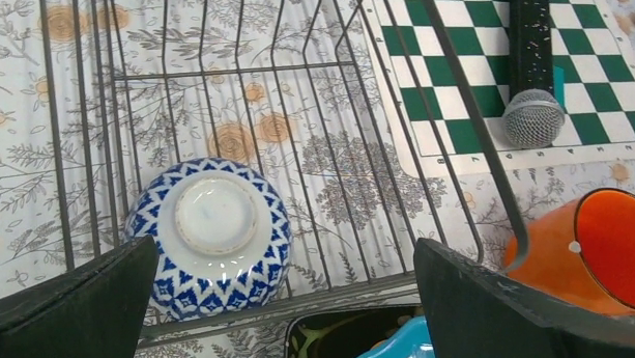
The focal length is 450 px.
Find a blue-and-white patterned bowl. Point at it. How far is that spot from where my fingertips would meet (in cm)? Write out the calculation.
Where the fingertips would meet: at (281, 247), depth ≈ 14.9 cm
Blue-and-white patterned bowl: at (210, 210), depth ≈ 26.3 cm
Forward = object depth − fingertip depth = 26.3 − 14.9 = 11.4 cm
Right of the fingertips ≈ -4.3 cm
Down from the fingertips ≈ -0.8 cm
Distance = √(forward² + right² + down²) = √(11.4² + (-4.3)² + (-0.8)²) = 12.2 cm
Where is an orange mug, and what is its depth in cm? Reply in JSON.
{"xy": [604, 259], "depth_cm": 36.5}
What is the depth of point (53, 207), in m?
0.33
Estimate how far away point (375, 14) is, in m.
0.46
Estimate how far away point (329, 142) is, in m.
0.39
